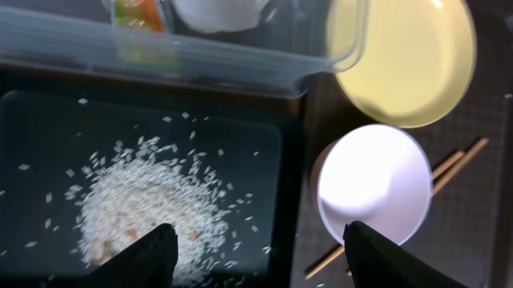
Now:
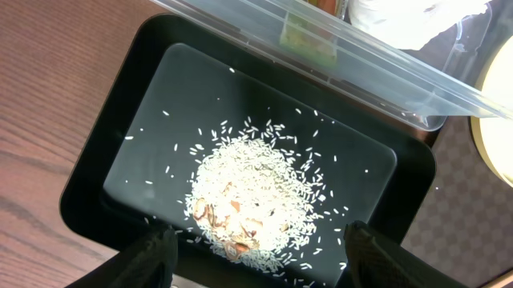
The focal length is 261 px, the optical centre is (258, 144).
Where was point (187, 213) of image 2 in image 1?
[85, 260]
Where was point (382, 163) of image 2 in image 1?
[268, 140]
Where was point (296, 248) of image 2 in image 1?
[214, 250]
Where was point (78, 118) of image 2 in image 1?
out of view
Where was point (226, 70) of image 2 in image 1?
[75, 103]
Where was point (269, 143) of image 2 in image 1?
[148, 160]
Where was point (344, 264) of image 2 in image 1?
[268, 248]
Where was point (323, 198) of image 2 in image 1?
[223, 193]
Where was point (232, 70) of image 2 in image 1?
[81, 101]
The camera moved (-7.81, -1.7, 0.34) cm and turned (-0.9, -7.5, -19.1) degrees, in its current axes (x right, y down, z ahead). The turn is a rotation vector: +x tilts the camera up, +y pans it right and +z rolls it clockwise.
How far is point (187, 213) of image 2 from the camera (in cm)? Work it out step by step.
In image 1: (85, 260)
Lens distortion: small
Without the rotation = (85, 260) rotated by (0.9, 7.5, 19.1) degrees = (106, 194)
Disparity in x = 106 - 187 = -81 px
Pixels from centre = 106 - 258 = -152 px
Depth = (focal length * move right - pixels from centre * move ahead) / disparity = (261 * (-7.81) - (-152) * 0.34) / (-81) = (-2038.41 - (-51.68)) / (-81) = -1986.73 / (-81) = 24.5 cm
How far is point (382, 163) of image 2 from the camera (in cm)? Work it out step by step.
In image 1: (268, 140)
Lens distortion: small
Without the rotation = (268, 140) rotated by (0.9, 7.5, 19.1) degrees = (303, 145)
Disparity in x = 303 - 382 = -79 px
Pixels from centre = 303 - 258 = 45 px
Depth = (focal length * move right - pixels from centre * move ahead) / disparity = (261 * (-7.81) - 45 * 0.34) / (-79) = (-2038.41 - 15.3) / (-79) = -2053.71 / (-79) = 26.0 cm
